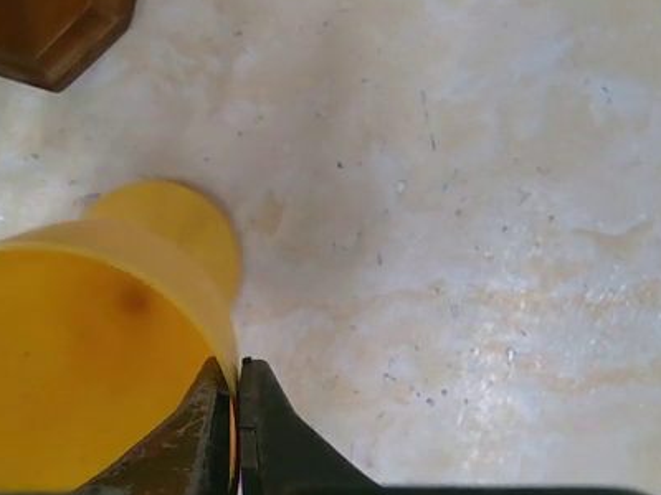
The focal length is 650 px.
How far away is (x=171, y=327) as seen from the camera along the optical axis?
18.3cm

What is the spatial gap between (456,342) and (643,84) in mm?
121

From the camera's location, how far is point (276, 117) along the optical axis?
0.274 meters

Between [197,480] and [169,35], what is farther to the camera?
[169,35]

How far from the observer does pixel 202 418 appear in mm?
99

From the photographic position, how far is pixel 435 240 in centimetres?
27.5

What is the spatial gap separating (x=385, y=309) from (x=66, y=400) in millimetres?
148

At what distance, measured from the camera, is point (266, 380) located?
122 millimetres

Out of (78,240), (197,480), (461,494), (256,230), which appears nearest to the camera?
(461,494)

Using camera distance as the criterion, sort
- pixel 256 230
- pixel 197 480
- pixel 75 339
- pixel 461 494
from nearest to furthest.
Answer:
pixel 461 494
pixel 197 480
pixel 75 339
pixel 256 230

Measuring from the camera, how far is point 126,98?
0.278m

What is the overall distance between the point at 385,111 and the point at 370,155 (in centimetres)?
1.9

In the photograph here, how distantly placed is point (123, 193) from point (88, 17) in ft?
0.245

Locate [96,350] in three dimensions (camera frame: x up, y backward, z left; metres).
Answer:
(-0.030, -0.179, 0.067)

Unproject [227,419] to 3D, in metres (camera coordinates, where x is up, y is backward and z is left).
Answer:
(-0.028, -0.104, 0.017)

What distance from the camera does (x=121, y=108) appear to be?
27.9 cm

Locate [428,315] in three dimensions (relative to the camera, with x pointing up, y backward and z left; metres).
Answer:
(-0.029, -0.281, -0.041)

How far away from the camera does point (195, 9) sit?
269 millimetres

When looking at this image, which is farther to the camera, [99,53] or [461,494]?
[99,53]

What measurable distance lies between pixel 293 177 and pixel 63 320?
0.424 feet

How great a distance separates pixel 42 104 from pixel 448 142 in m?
0.179

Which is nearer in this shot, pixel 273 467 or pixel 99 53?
pixel 273 467

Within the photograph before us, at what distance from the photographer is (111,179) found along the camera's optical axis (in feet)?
0.936
